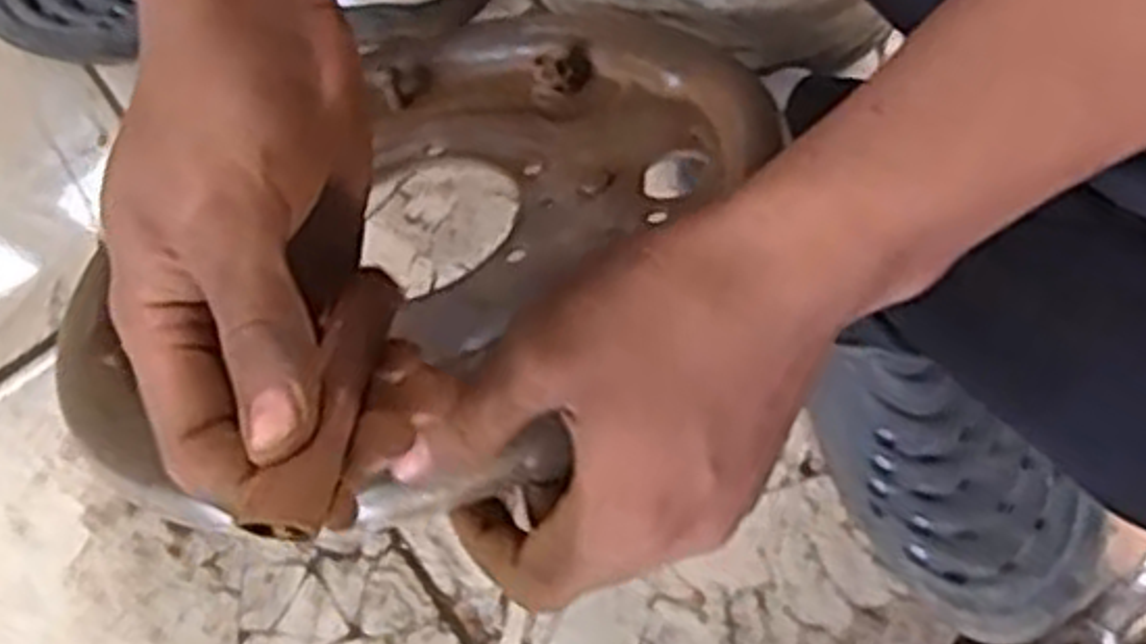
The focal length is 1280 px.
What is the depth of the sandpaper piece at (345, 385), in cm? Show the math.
Edges: (390, 278), (268, 536)
Real size ≈ 7.1 cm
Apparent size = √((390 - 268)² + (536 - 278)²) = 285 px
Depth = focal length · real size / apparent size = 1280 · 7.1 / 285 = 31.9 cm
